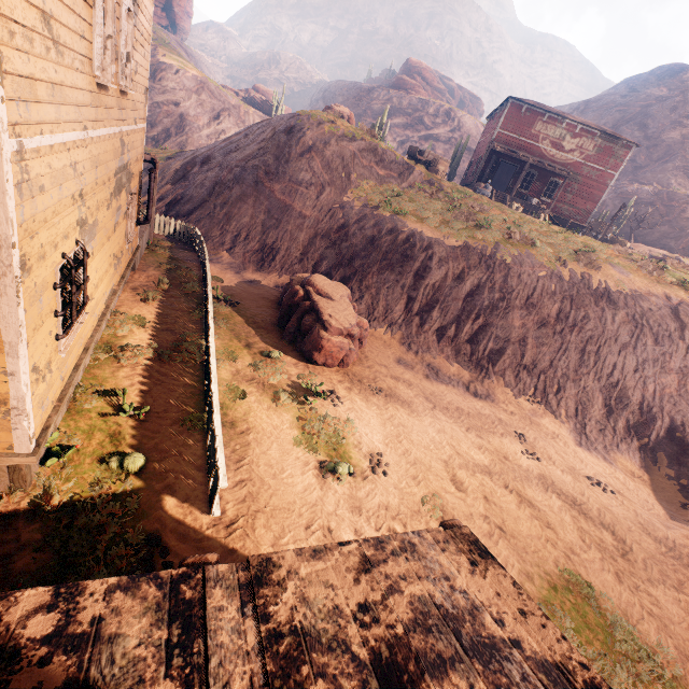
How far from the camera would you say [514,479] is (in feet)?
31.7

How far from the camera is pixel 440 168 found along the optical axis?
25.0m

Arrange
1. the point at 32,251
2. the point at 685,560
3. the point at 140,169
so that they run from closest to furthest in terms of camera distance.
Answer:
the point at 32,251
the point at 685,560
the point at 140,169

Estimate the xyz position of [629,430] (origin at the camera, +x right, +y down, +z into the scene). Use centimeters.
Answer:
(1130, 340, 1367)

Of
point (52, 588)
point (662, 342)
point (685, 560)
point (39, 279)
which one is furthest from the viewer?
point (662, 342)

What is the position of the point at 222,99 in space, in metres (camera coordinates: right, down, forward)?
(-14.92, -29.90, 42.06)

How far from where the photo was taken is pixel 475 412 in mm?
12328

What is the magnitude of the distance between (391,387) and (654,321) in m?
12.7

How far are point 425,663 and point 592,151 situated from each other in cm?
3515

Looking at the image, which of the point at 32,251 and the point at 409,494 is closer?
the point at 32,251

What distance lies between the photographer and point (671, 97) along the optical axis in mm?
50094

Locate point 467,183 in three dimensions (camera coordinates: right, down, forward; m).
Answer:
(10.75, -14.04, 30.05)

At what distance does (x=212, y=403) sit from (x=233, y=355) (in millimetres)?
3285

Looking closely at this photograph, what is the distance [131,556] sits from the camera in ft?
16.8

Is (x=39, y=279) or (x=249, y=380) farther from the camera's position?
(x=249, y=380)

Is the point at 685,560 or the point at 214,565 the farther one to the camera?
the point at 685,560

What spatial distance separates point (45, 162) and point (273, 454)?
6176 millimetres

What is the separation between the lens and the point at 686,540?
30.1 ft

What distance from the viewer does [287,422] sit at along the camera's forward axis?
8648 millimetres

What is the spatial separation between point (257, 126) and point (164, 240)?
40.9 feet

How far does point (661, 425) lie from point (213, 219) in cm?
2302

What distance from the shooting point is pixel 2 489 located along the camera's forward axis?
206 inches

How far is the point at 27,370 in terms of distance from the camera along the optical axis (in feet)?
14.5
